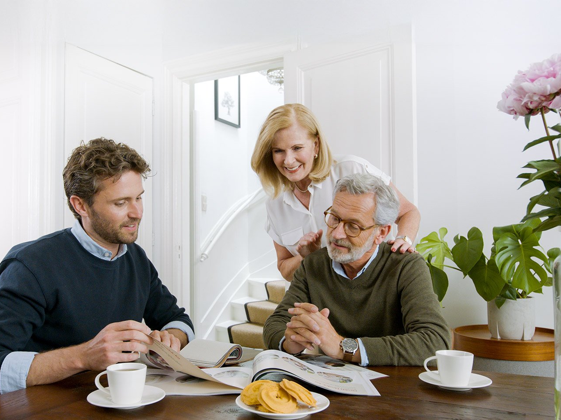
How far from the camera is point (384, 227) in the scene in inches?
69.6

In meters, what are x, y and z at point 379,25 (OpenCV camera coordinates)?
(0.55, -1.04, 3.16)

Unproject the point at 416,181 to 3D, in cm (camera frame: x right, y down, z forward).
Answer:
(72, -15, 296)

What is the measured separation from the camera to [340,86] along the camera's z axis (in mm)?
3114

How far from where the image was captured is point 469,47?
2883 millimetres

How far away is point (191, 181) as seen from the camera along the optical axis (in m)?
4.11

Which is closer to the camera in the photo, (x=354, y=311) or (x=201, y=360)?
(x=201, y=360)

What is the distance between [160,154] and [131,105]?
1.31 ft

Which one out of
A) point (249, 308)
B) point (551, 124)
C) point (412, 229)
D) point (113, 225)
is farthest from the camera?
point (249, 308)

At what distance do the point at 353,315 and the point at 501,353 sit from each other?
0.92 metres

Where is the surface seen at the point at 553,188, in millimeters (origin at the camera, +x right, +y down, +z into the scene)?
(436, -34, 916)

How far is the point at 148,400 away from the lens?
3.28ft

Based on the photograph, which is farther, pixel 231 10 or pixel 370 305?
pixel 231 10

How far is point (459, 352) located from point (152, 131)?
3041 millimetres

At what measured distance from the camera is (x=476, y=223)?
9.34 ft

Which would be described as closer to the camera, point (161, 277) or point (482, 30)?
point (482, 30)

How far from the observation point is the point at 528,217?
906mm

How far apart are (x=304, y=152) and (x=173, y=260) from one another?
1885 millimetres

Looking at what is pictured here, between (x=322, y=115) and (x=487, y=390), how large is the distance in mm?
2246

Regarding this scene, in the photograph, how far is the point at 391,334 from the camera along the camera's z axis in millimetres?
1677

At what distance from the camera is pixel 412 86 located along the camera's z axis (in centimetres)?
290

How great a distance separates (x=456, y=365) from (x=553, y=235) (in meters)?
1.80

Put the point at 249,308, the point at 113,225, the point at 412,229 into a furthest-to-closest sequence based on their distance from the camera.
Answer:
1. the point at 249,308
2. the point at 412,229
3. the point at 113,225
